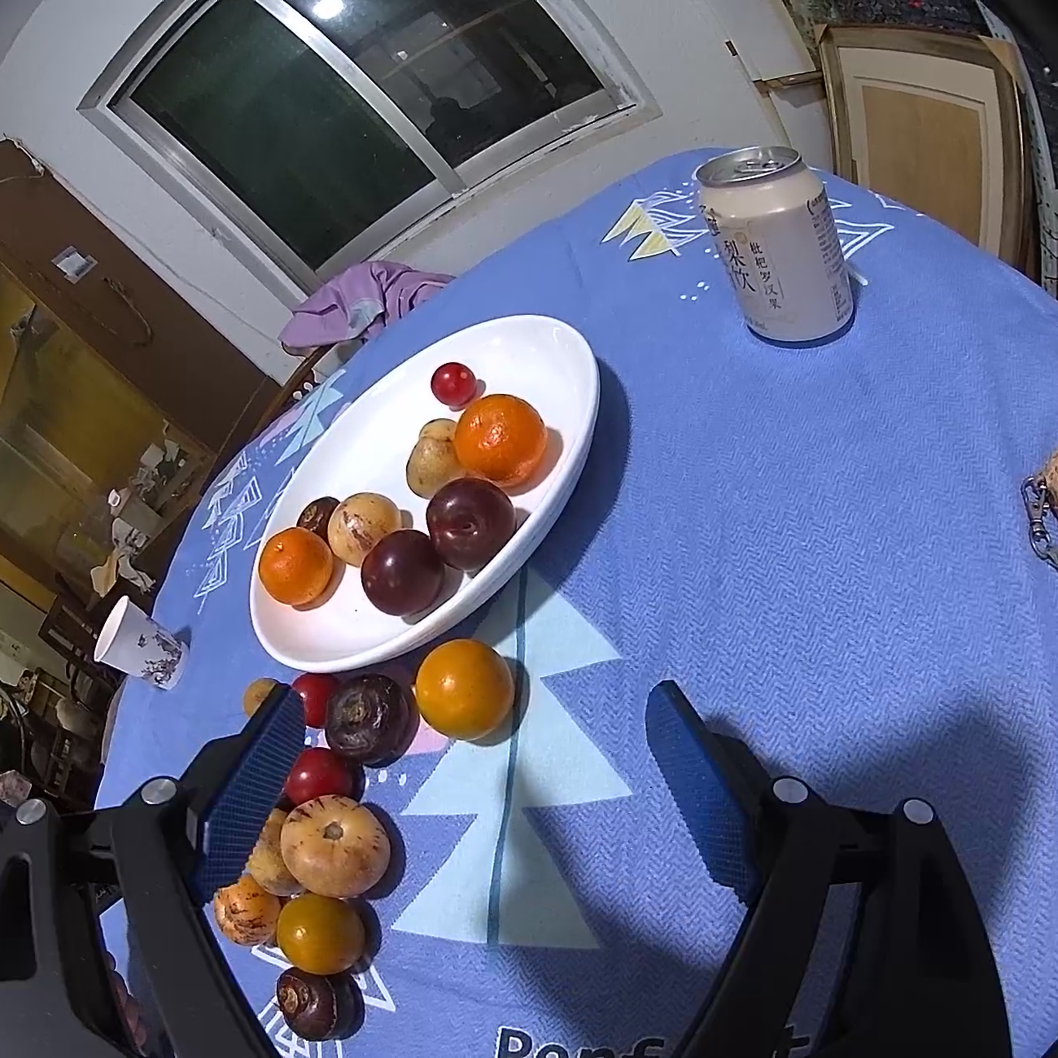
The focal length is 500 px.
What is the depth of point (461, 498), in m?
0.208
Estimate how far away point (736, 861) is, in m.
0.064
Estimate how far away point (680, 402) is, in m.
0.226
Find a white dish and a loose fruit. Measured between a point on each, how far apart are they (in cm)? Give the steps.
White dish: pixel (540, 359), depth ~ 28.7 cm
Loose fruit: pixel (467, 688), depth ~ 17.2 cm
Difference in the image plane ~ 17.1 cm
Depth difference = 28.7 - 17.2 = 11.5 cm
Total distance = sqrt(difference in the image plane**2 + depth difference**2) = sqrt(17.1**2 + 11.5**2) = 20.6 cm
